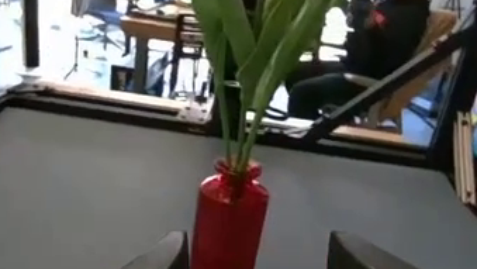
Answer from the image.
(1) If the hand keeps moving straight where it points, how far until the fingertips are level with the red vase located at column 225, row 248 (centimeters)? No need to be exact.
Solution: 19cm
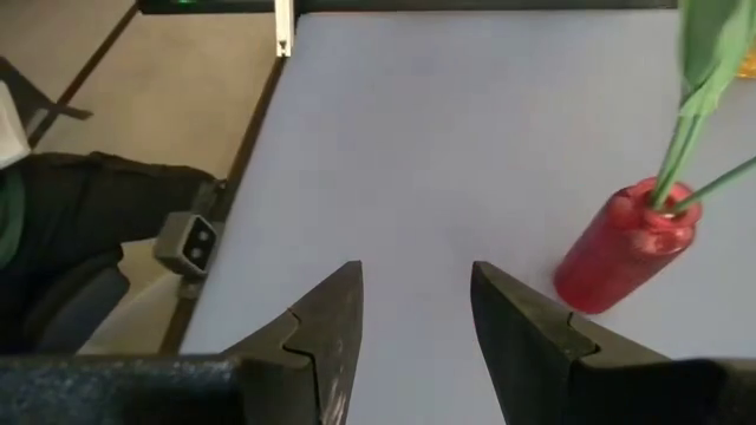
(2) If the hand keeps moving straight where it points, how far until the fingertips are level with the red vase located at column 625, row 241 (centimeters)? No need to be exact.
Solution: 11cm
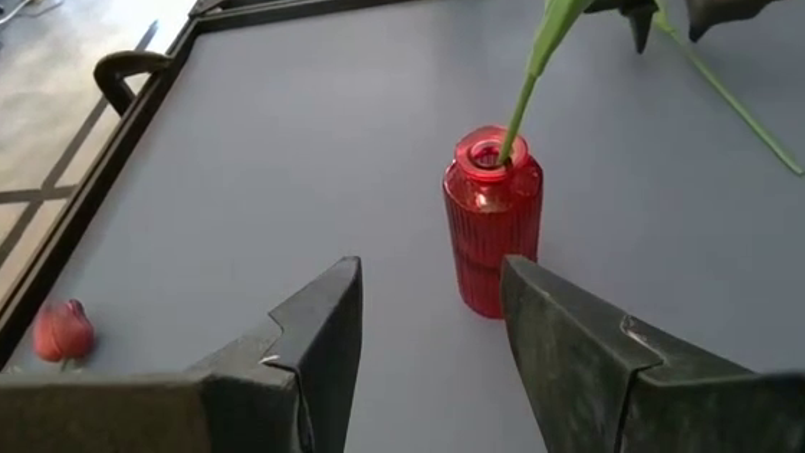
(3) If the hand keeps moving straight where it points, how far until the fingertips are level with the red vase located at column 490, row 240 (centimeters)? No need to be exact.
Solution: 12cm
